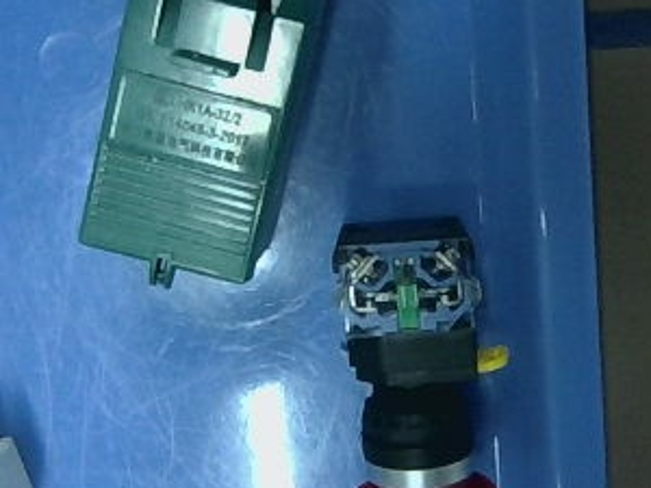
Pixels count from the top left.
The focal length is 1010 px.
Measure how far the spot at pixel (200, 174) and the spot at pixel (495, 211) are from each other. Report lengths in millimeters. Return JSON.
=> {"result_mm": 80}
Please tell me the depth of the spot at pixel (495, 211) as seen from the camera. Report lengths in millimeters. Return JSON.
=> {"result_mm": 269}
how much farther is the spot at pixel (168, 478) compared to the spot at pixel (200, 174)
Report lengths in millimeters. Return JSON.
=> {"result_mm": 53}
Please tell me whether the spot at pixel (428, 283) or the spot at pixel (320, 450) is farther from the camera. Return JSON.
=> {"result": "spot at pixel (320, 450)"}
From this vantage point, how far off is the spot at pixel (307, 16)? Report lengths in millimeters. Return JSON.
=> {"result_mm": 231}
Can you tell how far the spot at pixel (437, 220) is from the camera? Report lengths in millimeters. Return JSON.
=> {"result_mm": 268}
